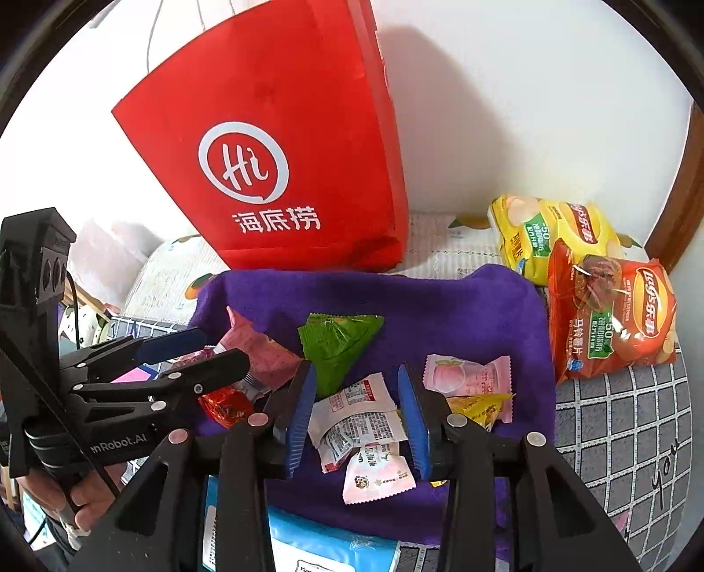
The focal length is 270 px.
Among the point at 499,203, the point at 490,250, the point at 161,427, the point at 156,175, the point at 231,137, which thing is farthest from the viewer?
the point at 490,250

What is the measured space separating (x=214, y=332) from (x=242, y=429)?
0.236m

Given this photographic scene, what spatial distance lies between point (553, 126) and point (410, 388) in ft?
1.054

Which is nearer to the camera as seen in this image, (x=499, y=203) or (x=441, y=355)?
(x=441, y=355)

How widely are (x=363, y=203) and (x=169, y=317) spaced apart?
1.058 ft

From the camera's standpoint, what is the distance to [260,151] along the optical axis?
170mm

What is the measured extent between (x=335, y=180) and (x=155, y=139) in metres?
0.173

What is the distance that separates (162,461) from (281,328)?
0.220 metres

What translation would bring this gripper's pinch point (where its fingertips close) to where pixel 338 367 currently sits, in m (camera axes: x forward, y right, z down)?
(0.085, -0.017, 0.018)

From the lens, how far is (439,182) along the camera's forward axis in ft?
0.992

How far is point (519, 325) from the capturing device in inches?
7.48

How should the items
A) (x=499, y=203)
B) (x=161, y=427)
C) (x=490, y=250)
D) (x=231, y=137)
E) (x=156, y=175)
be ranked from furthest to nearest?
(x=490, y=250), (x=499, y=203), (x=156, y=175), (x=231, y=137), (x=161, y=427)

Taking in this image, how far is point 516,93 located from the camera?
0.183m

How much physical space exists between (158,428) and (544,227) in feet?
1.044

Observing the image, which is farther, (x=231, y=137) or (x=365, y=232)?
(x=365, y=232)

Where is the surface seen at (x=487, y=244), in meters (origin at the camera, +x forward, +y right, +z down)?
(0.286, 0.151, -0.064)

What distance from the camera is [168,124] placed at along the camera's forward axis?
145 mm

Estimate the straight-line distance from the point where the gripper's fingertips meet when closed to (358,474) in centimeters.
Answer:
9.8

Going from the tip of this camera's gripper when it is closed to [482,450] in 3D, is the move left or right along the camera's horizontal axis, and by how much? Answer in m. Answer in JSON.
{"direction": "right", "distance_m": 0.034}

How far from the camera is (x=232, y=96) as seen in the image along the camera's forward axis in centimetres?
12.9

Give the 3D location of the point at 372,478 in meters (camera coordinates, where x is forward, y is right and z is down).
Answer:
(0.164, 0.011, 0.129)

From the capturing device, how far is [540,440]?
61mm

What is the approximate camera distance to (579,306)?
0.542ft

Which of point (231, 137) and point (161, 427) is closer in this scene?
point (161, 427)

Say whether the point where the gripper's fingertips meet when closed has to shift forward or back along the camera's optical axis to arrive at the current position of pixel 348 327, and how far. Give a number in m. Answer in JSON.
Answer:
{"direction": "forward", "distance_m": 0.090}

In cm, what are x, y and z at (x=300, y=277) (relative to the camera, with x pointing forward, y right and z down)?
(26.4, -5.6, -2.2)

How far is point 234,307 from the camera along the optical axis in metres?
0.289
